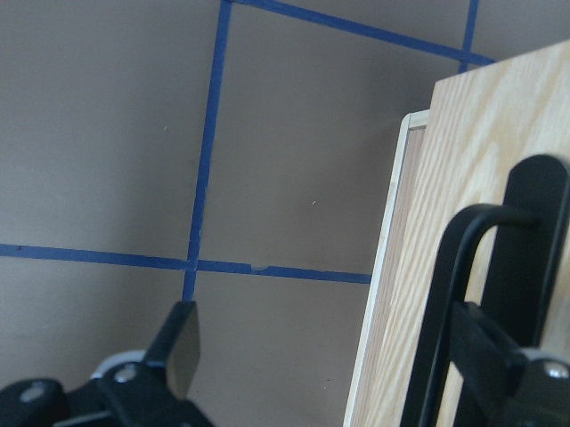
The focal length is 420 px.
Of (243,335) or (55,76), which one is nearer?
(55,76)

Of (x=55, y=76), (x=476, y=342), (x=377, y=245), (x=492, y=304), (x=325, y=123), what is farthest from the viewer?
(x=377, y=245)

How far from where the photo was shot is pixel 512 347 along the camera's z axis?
0.369 ft

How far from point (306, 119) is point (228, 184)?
9.4 cm

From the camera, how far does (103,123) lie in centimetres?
34.2

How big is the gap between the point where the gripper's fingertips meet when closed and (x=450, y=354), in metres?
0.047

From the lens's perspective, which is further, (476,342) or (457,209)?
(457,209)

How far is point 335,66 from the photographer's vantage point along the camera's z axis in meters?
0.384

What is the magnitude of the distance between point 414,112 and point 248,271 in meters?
0.224

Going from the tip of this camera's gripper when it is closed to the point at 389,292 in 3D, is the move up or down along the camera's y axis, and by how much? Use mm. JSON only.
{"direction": "down", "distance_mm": 35}

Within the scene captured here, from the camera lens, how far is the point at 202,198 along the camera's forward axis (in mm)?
370

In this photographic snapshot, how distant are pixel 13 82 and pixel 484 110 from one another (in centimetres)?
33.8

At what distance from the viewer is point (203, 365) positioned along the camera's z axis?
0.389 metres

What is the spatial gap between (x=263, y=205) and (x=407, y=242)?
0.156 meters

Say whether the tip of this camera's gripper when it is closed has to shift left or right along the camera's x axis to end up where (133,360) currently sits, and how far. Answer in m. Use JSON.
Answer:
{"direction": "left", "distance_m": 0.055}

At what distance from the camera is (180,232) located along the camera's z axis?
36.8 cm

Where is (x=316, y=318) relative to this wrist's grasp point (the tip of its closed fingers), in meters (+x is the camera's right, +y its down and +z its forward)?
(0.012, 0.067, 0.252)

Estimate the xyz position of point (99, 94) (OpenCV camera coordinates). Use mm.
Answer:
(-157, -96, 339)

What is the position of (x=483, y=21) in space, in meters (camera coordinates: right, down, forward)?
(0.191, -0.191, 0.416)

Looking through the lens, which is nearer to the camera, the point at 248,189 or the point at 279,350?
the point at 248,189

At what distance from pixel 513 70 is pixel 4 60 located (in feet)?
1.159

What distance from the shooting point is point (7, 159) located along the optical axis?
1.077 feet

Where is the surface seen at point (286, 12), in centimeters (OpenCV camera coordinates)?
(-0.5, -17.6, 36.7)

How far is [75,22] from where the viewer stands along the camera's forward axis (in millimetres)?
328

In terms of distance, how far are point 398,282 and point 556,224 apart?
0.127m

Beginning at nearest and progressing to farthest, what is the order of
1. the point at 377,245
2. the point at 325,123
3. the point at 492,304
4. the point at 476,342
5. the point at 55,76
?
1. the point at 476,342
2. the point at 492,304
3. the point at 55,76
4. the point at 325,123
5. the point at 377,245

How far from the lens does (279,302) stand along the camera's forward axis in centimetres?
39.9
